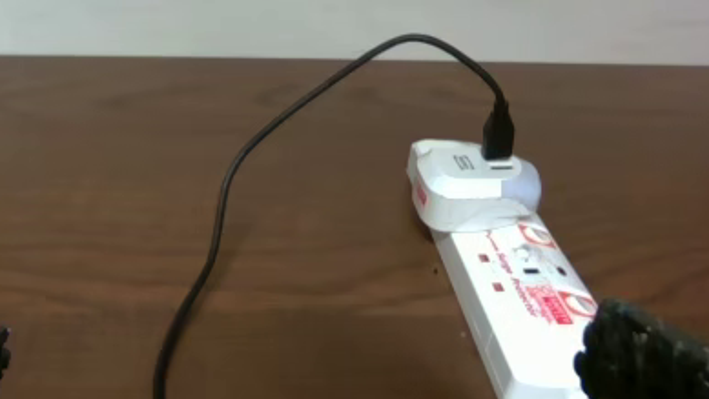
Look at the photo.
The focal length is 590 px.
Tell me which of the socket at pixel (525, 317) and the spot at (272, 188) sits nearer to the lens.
The socket at pixel (525, 317)

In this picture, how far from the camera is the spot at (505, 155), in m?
0.361 meters

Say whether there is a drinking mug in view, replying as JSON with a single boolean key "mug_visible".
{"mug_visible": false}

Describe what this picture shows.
A black cable is plugged into a white adapter on a white power strip with red markings, which lies on a brown wood-grain surface, with dark objects, likely gripper fingers, at the edges.

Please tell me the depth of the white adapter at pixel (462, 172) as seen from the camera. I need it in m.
0.346 meters

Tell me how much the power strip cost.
The photo can't tell me what the power strip cost.

